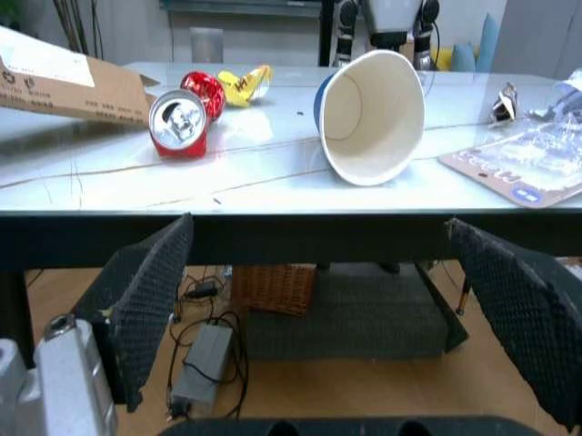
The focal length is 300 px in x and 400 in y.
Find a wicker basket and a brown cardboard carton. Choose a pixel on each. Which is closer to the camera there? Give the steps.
Wicker basket: pixel (277, 288), depth ~ 108.4 cm
Brown cardboard carton: pixel (45, 77), depth ~ 28.2 cm
Depths: 28.2 < 108.4
Answer: brown cardboard carton
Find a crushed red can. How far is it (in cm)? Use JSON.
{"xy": [198, 82], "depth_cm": 35.3}
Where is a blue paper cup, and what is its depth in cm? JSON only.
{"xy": [373, 149], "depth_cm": 30.5}
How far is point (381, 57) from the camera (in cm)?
24.1
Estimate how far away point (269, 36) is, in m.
2.408
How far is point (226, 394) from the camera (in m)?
1.009
